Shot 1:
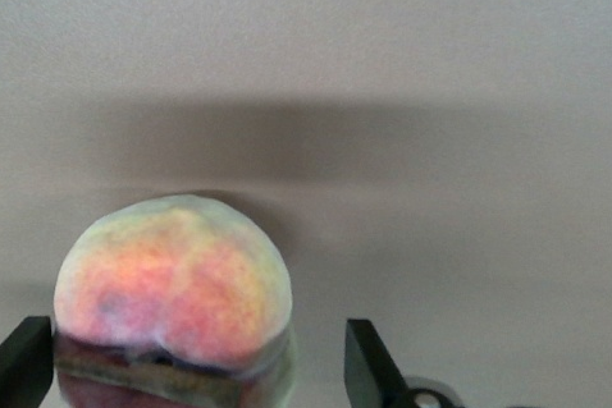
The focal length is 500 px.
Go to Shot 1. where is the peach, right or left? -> left
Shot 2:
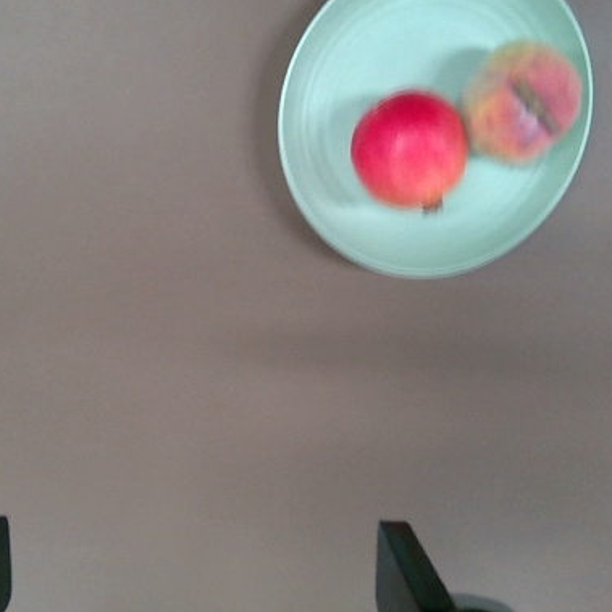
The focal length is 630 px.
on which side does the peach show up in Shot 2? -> right
